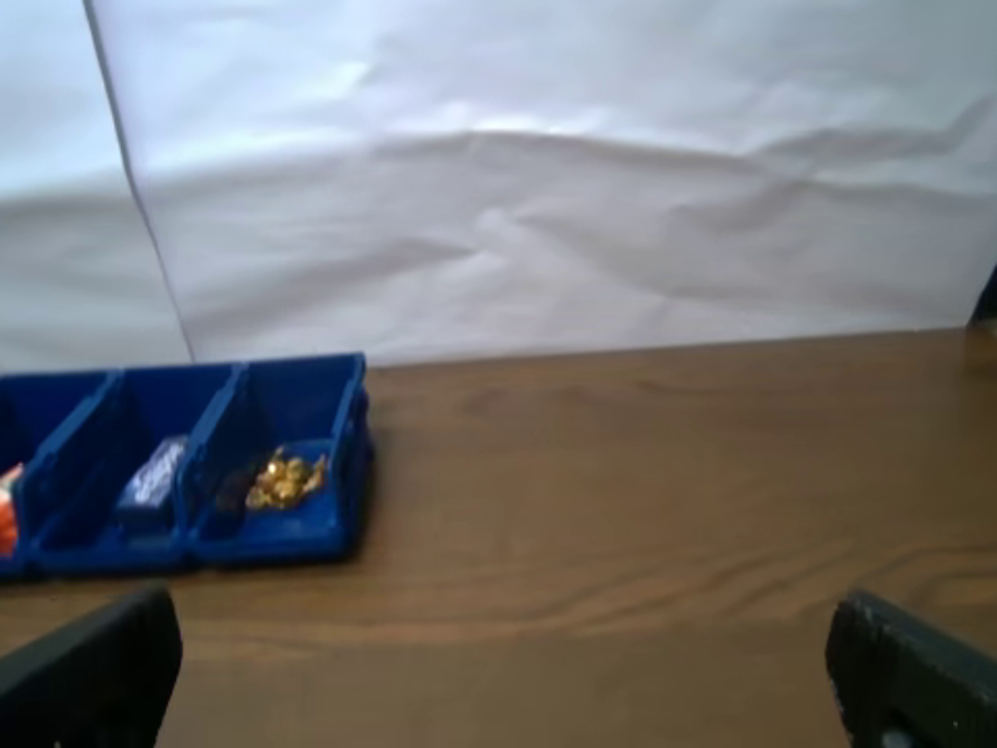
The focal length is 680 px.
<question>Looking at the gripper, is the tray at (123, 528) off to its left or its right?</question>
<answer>left</answer>
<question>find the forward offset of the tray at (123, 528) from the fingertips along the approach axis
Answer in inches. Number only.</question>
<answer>10.9</answer>
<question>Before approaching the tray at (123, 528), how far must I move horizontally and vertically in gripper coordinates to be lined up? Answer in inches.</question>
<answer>10.5 left; 9.1 down</answer>
